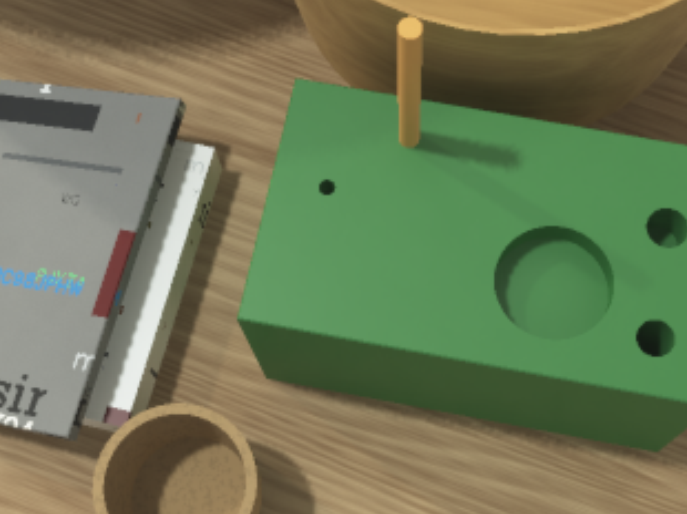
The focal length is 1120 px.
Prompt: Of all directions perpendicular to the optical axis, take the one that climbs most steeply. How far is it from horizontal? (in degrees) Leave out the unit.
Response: 20

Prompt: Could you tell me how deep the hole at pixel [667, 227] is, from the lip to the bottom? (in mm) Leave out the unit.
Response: 14

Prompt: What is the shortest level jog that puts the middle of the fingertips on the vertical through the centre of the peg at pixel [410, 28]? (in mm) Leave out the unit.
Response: 142

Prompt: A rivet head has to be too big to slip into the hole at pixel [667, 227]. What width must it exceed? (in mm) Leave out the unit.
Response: 12

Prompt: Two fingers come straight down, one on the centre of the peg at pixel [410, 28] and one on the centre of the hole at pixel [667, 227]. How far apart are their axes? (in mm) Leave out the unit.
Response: 78

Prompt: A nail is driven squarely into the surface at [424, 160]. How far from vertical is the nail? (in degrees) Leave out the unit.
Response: 0

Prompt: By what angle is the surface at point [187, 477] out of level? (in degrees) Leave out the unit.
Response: 0

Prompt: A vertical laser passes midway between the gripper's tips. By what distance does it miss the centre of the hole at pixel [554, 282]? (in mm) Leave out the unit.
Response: 111

